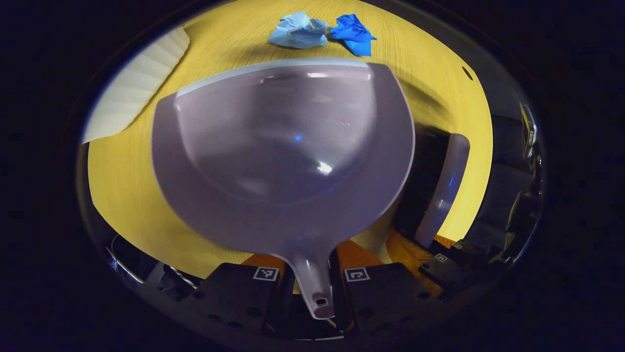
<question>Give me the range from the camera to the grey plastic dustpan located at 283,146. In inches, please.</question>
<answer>5.7 in.</answer>
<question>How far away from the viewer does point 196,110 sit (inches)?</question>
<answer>4.6 in.</answer>
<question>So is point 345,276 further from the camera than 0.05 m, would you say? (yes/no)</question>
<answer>Yes.</answer>
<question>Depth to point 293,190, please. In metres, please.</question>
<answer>0.149 m.</answer>
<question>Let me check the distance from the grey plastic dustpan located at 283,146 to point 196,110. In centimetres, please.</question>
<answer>11.2 cm.</answer>
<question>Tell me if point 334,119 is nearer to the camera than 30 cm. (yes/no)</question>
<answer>Yes.</answer>
